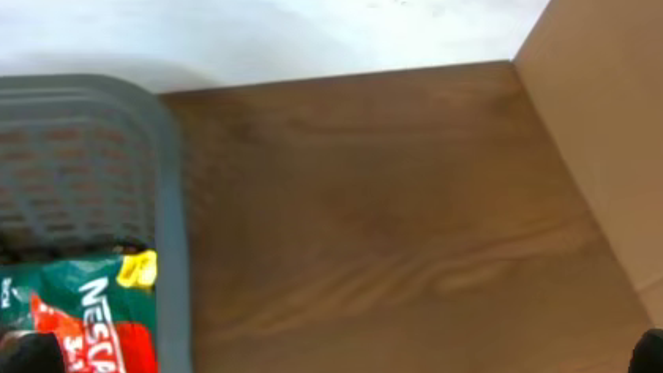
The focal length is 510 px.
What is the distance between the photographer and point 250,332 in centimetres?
57.2

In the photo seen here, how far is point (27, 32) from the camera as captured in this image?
0.579 meters

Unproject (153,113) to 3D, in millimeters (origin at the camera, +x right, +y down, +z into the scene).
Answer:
(-124, -52, 365)

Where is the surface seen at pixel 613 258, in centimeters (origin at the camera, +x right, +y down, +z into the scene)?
(38.5, 9.8, 67.9)

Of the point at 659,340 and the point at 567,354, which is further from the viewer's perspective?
the point at 567,354

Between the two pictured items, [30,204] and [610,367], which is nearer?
[30,204]

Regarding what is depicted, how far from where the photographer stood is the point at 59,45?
60.4 centimetres

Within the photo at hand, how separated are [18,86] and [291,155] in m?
0.374

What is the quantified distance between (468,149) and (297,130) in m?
0.248

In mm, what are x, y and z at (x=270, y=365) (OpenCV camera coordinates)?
(-65, 195, 557)

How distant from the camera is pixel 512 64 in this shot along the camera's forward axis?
2.751 ft

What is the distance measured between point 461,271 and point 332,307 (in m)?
0.173

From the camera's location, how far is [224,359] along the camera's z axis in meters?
0.555

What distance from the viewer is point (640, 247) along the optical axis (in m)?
0.639

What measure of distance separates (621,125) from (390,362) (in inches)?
16.38

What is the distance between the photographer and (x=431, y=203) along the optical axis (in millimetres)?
686

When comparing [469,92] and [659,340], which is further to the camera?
[469,92]

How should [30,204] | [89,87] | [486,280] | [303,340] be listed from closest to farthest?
[89,87] < [30,204] < [303,340] < [486,280]

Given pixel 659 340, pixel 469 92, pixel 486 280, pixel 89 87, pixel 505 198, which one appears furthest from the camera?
pixel 469 92

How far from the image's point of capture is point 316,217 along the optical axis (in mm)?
653

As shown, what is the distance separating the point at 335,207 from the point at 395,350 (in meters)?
0.191

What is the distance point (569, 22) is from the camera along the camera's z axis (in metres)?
0.698

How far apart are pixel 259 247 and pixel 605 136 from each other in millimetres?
476
